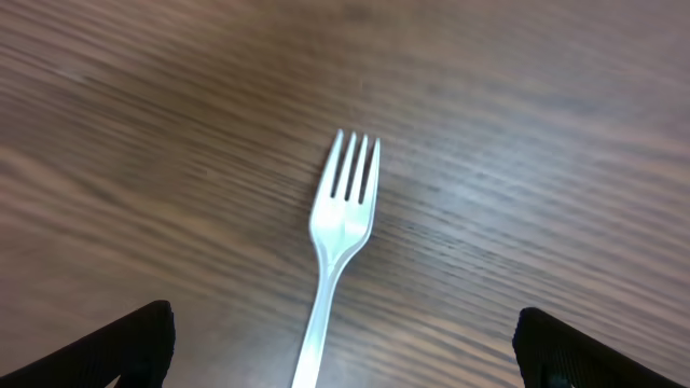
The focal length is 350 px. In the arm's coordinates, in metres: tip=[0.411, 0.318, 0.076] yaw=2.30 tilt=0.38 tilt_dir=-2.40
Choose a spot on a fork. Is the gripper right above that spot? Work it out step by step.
Fork: pixel (341, 222)
Where the gripper would land: (344, 258)
Error right in the picture: about -0.002 m
Error up in the picture: about 0.018 m
Picture right, in the arm's axes = (cos(yaw), sin(yaw)) = (cos(2.30), sin(2.30)) = (-0.666, 0.746)
Picture up, in the arm's axes = (-sin(yaw), cos(yaw)) = (-0.746, -0.666)
Move = error right * picture right + error up * picture up = -0.002 * (-0.666, 0.746) + 0.018 * (-0.746, -0.666) = (-0.012, -0.013) m
Target = tip + move = (0.411, 0.318) + (-0.012, -0.013) = (0.399, 0.305) m
Length of the move = sqrt((-0.012)^2 + (-0.013)^2) = 0.018 m
Lined up (within 0.02 m)? 0.018 < 0.02, so yes
